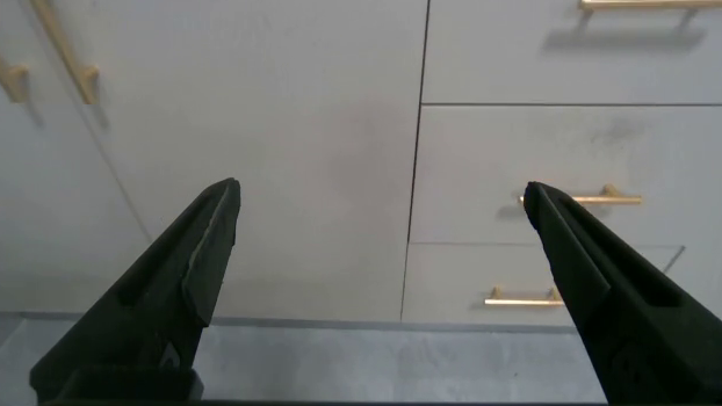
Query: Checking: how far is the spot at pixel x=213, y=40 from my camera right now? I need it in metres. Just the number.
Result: 0.375
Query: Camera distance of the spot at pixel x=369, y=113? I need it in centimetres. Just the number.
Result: 42.2
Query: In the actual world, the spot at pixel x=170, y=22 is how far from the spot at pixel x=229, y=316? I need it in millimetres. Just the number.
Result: 571
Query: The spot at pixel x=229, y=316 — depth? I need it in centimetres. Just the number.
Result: 76.3
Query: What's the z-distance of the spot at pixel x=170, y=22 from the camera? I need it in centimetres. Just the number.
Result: 36.4
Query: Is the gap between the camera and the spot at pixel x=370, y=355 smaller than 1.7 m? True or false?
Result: true
